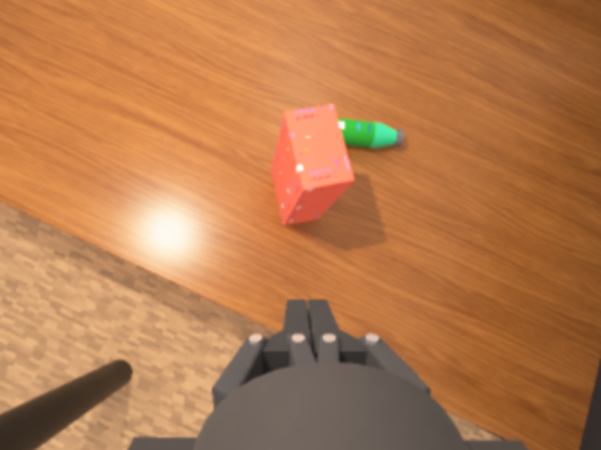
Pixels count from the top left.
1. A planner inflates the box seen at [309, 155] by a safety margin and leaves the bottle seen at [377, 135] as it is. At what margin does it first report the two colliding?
about 0.052 meters
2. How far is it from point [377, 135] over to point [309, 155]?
about 0.251 meters
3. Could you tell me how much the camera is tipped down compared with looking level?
about 74°
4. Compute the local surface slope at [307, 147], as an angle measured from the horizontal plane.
about 0°
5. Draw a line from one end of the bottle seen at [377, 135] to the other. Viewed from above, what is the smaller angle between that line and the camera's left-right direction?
about 3°
